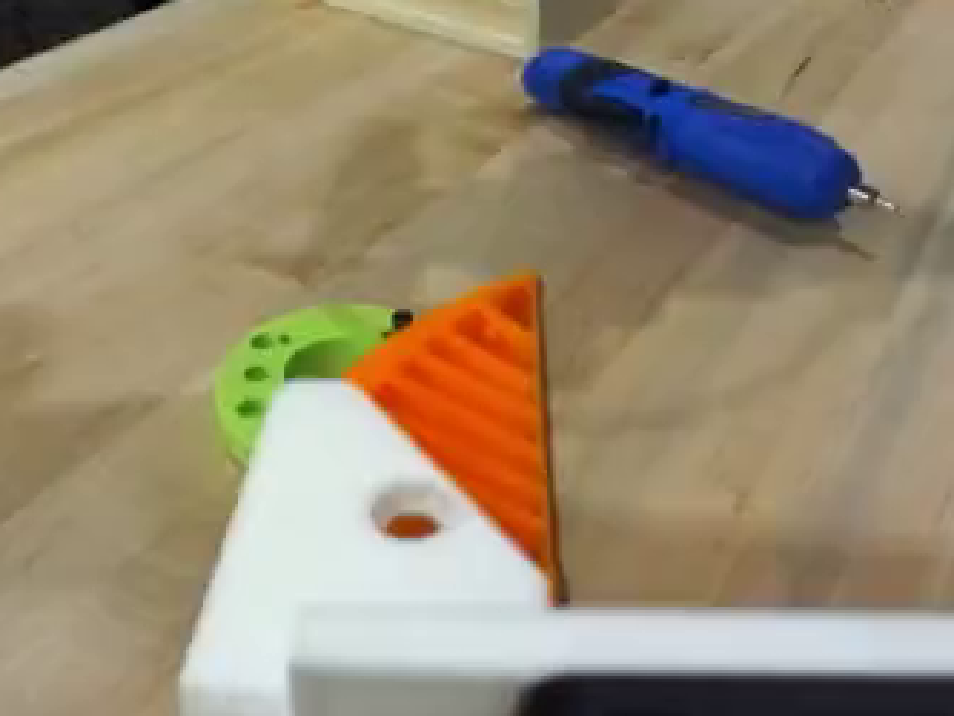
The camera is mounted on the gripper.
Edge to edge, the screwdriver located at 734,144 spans 41 millimeters.
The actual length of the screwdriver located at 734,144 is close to 219 millimeters.
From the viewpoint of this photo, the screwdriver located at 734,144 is 522 millimeters away.
